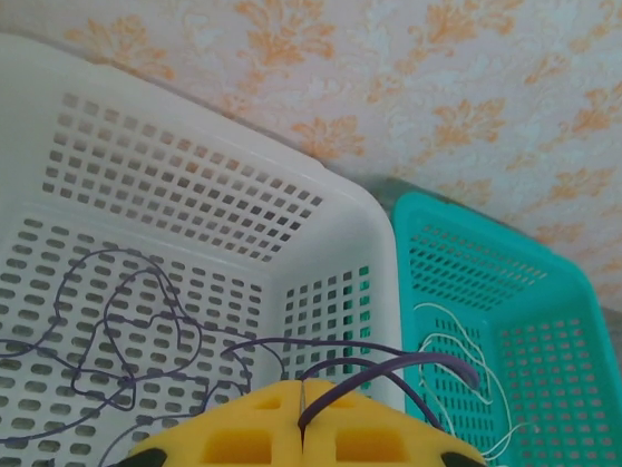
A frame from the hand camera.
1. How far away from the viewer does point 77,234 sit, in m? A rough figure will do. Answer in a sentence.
The estimated depth of point 77,234 from the camera is 0.28 m.
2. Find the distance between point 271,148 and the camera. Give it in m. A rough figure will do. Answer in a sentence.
Seen from the camera, point 271,148 lies at a depth of 0.27 m.
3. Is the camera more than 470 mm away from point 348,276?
No
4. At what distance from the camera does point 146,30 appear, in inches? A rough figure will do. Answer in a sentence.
Point 146,30 appears at a camera distance of 9 in.
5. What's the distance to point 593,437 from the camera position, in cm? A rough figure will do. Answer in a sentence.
The z-distance from the camera to point 593,437 is 38 cm.
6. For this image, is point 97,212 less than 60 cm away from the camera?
Yes
